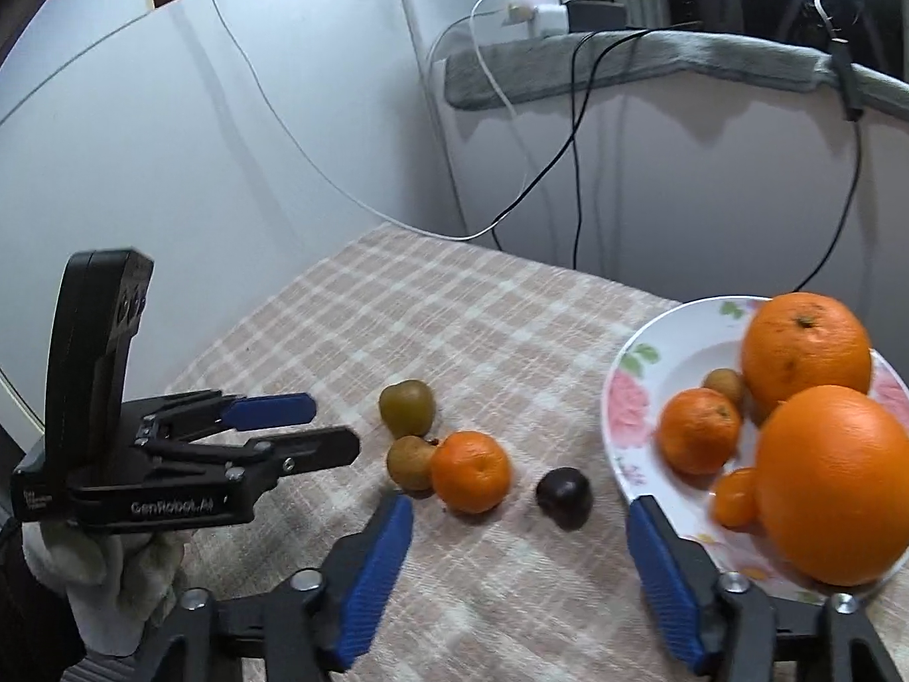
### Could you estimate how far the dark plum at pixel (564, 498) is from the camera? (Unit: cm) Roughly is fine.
17 centimetres.

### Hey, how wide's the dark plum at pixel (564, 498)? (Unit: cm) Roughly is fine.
3 centimetres.

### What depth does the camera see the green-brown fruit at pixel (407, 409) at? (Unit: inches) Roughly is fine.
8 inches.

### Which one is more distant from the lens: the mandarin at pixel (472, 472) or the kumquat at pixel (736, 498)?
The mandarin.

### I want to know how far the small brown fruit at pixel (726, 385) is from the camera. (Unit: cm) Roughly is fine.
18 centimetres.

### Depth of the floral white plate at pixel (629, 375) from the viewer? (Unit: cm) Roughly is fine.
19 centimetres.

